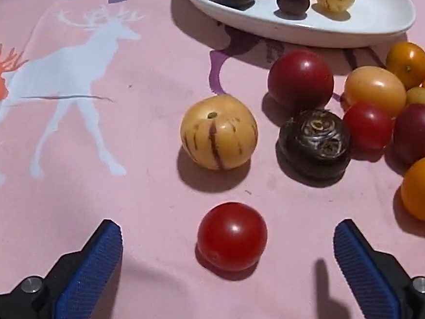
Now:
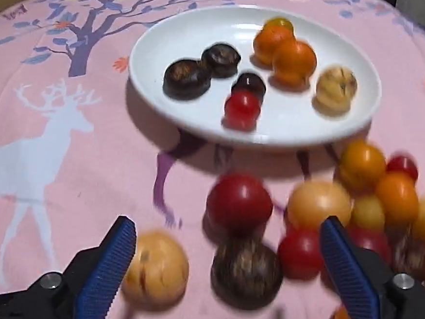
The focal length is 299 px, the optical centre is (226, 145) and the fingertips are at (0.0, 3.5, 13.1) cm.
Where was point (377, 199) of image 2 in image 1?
out of view
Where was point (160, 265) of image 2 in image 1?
[232, 119]
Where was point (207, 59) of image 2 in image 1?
out of view
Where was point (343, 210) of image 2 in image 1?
[398, 92]
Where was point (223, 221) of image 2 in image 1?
[287, 94]
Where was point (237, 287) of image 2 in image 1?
[309, 150]
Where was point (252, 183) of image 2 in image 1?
[315, 59]
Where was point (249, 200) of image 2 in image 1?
[313, 73]
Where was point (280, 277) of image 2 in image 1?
[349, 149]
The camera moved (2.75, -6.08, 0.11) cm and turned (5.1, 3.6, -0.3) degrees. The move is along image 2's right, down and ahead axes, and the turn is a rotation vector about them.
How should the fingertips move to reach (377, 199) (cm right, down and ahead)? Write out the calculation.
In image 1: out of view, so can't triangulate
Depth by eye ~ 18.9 cm
Right of the camera ~ 10.6 cm
Down from the camera ~ 3.8 cm
Offset = (right, down, depth) - fingertips = (10.6, 3.8, 18.9) - (0.0, 3.5, 13.1) = (10.6, 0.3, 5.8) cm
Between the fingers? no
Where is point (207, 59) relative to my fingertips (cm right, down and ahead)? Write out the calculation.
In image 1: out of view, so can't triangulate
Depth by eye ~ 28.9 cm
Right of the camera ~ -1.9 cm
Down from the camera ~ -8.5 cm
Offset = (right, down, depth) - fingertips = (-1.9, -8.5, 28.9) - (0.0, 3.5, 13.1) = (-1.9, -12.0, 15.8) cm
Between the fingers? no
